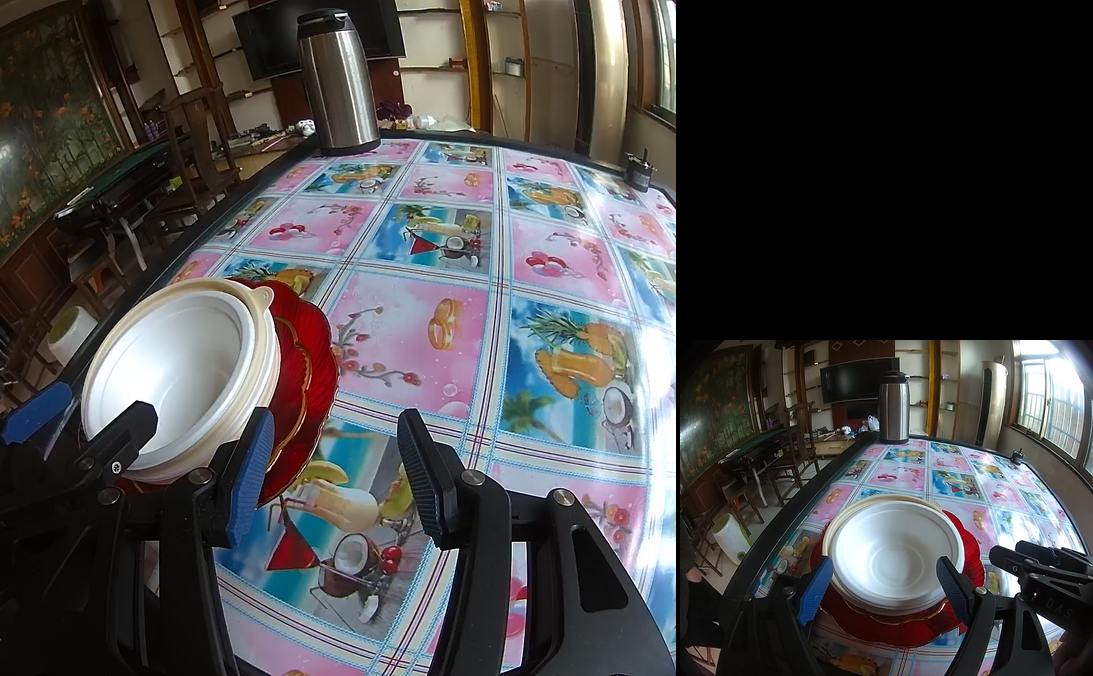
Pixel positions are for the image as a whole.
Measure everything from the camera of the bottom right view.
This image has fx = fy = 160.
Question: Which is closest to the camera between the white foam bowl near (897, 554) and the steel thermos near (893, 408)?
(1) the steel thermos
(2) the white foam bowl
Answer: (2)

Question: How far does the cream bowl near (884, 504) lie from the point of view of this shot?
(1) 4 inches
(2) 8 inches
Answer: (2)

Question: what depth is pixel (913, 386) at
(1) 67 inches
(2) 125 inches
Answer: (1)

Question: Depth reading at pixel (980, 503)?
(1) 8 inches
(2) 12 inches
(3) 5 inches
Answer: (2)

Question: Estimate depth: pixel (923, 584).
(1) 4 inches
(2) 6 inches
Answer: (2)

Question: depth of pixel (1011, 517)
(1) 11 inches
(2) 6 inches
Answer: (1)

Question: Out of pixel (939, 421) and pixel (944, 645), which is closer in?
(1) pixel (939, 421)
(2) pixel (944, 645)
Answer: (2)

